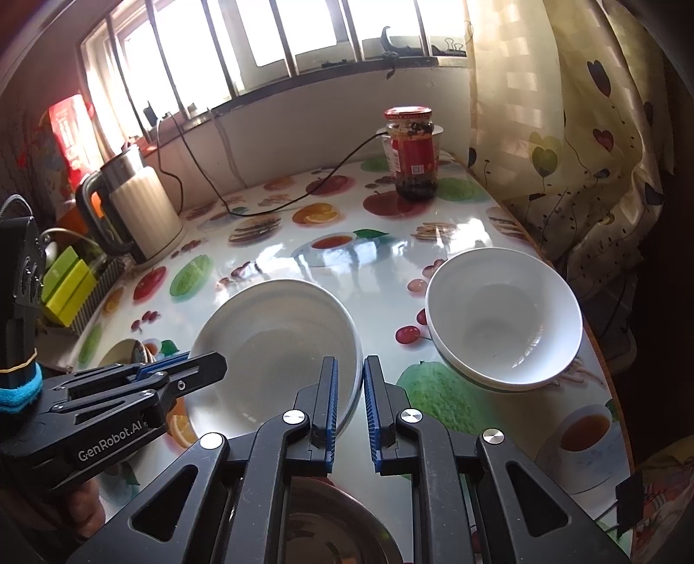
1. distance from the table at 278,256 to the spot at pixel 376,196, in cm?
18.2 cm.
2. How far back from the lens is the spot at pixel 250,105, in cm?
43.7 cm.
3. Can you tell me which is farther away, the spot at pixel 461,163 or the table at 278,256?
The spot at pixel 461,163.
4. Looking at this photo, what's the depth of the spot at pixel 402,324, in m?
0.226 m.
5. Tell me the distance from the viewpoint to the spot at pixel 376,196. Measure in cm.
39.9 cm.
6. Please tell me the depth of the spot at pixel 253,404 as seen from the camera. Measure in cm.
15.5 cm.
